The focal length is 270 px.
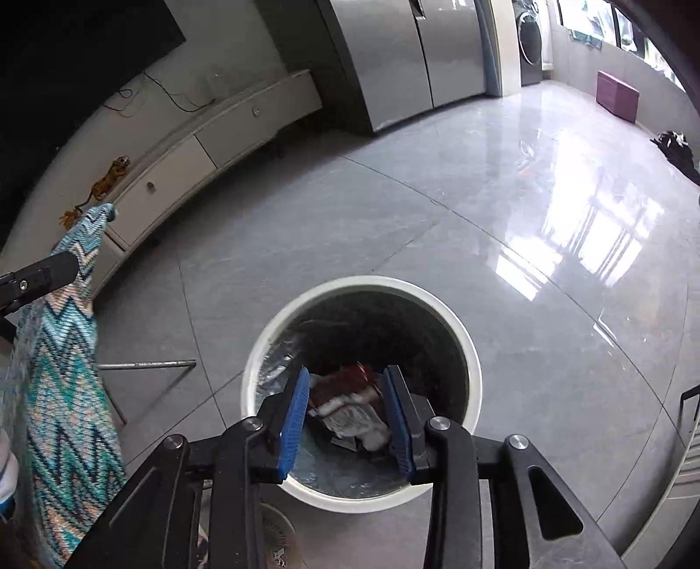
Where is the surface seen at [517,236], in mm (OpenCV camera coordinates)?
(449, -178, 582)

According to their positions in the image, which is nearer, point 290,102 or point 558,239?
point 558,239

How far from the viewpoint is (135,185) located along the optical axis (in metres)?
0.799

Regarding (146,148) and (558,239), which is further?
(146,148)

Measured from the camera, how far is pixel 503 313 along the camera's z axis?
19.72 inches

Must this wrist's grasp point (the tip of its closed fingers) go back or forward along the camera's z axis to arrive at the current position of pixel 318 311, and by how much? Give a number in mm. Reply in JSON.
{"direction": "forward", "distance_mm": 196}

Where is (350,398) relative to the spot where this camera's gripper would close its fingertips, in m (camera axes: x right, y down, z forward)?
(0.006, 0.089, 0.218)

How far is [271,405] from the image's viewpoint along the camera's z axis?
9.2 centimetres

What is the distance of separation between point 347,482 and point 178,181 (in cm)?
123.4

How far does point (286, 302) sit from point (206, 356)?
0.273m

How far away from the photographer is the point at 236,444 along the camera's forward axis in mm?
68

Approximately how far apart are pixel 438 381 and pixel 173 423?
0.687 metres

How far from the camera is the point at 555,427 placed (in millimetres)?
353

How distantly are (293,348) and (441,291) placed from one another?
0.375m

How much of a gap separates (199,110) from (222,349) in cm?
118.4

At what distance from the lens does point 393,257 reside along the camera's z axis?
650 millimetres

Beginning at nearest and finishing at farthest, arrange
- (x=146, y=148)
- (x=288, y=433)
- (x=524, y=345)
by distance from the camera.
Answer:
(x=288, y=433) → (x=524, y=345) → (x=146, y=148)

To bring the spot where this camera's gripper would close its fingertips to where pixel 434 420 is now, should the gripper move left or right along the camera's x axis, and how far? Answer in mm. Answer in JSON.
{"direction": "right", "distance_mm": 26}

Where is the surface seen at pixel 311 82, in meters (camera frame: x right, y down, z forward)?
(-0.155, -1.034, 0.925)

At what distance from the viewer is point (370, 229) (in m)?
0.718

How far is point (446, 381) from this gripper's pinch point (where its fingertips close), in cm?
20.1

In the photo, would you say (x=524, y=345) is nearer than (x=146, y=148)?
Yes

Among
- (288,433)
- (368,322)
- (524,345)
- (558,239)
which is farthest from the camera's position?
(558,239)

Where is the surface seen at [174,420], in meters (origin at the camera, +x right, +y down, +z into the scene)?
(-0.471, 0.318, 0.583)

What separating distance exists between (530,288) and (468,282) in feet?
0.503

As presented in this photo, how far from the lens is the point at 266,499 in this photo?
434 millimetres

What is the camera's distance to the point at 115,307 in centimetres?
97.3
